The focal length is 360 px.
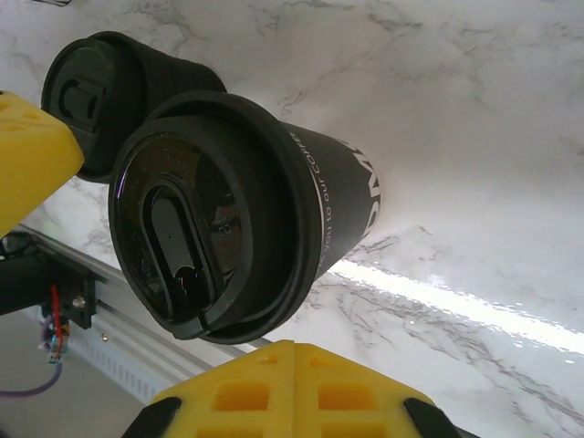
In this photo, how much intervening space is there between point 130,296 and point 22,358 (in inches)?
13.57

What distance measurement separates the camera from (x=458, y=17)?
168 mm

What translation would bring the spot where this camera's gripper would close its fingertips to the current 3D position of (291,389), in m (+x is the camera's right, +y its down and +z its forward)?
(-0.001, -0.005, -0.027)

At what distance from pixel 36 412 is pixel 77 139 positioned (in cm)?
55.3

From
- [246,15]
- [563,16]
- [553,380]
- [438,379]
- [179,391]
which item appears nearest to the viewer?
[179,391]

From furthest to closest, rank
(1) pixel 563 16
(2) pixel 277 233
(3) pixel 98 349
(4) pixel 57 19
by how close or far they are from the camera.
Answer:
1. (3) pixel 98 349
2. (4) pixel 57 19
3. (1) pixel 563 16
4. (2) pixel 277 233

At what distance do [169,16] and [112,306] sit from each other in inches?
11.27

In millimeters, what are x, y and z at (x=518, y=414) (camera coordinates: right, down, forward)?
(115, 98, 180)

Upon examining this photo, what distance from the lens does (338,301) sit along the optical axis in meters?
0.227

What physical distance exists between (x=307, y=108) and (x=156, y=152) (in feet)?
0.414

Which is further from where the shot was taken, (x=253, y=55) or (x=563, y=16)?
(x=253, y=55)

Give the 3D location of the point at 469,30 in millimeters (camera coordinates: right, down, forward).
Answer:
(83, -90, 167)

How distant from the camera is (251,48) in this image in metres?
0.234

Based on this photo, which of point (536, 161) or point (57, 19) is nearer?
point (536, 161)

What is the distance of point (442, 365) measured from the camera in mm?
198

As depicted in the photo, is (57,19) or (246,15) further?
(57,19)

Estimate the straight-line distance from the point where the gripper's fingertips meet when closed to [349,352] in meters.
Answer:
0.148

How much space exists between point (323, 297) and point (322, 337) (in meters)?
0.028

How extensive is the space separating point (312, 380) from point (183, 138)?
0.244 ft

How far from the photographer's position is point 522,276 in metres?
0.170

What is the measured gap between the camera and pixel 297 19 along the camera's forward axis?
213 mm

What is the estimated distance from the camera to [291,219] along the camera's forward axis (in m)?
0.104

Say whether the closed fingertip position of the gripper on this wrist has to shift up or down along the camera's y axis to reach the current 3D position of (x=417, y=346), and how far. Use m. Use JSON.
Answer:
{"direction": "down", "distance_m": 0.035}

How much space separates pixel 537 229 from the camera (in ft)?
0.538

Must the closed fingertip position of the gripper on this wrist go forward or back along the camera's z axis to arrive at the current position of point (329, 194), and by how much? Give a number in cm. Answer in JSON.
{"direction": "forward", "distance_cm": 3.1}

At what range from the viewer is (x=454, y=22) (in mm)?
169

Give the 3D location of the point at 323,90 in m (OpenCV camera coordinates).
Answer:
(0.019, -0.077, 0.211)
